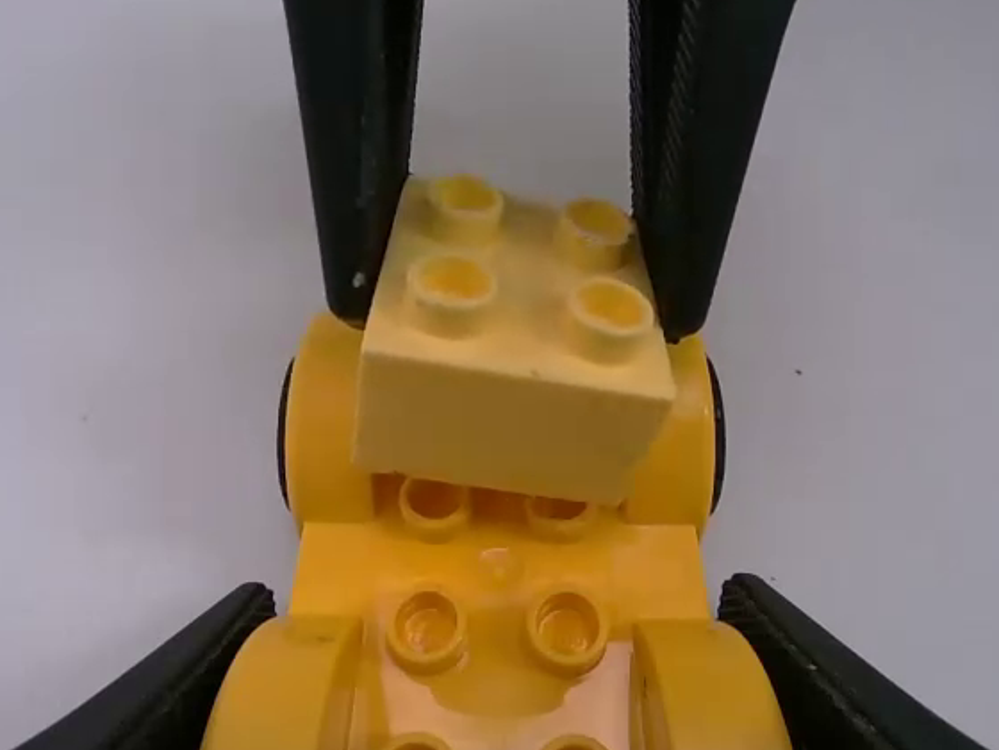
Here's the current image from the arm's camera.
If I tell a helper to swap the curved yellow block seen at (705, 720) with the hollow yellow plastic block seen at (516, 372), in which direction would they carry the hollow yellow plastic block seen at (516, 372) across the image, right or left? right
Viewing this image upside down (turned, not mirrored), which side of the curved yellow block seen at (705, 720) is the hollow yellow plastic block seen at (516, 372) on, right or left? right
